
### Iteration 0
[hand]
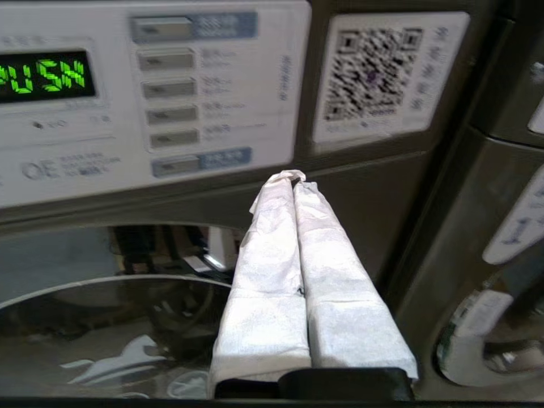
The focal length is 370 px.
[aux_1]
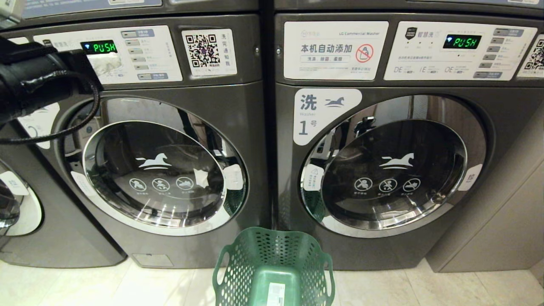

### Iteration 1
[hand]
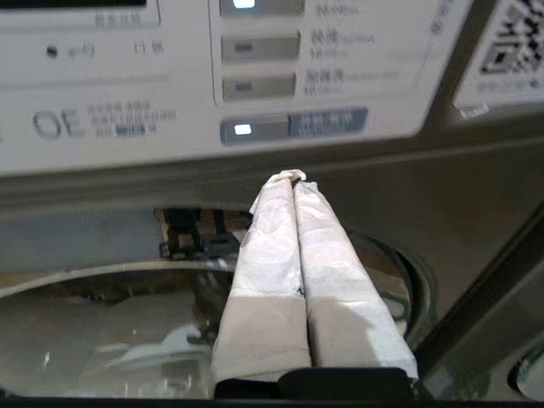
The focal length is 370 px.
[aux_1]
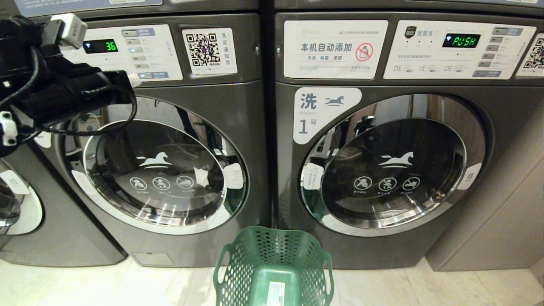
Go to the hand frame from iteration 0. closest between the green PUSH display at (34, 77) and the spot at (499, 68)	the green PUSH display at (34, 77)
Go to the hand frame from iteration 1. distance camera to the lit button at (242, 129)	14.3 cm
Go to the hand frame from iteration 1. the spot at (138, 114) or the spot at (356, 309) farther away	the spot at (138, 114)
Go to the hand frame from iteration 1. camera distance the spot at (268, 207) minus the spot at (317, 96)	-3.3 cm
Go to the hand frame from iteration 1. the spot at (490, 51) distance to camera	15.9 cm
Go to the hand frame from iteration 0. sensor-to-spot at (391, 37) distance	22.9 cm
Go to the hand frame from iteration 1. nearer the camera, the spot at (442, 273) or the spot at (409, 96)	the spot at (409, 96)
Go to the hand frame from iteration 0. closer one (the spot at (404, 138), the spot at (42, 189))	the spot at (42, 189)
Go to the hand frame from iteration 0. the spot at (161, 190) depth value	22.7 cm
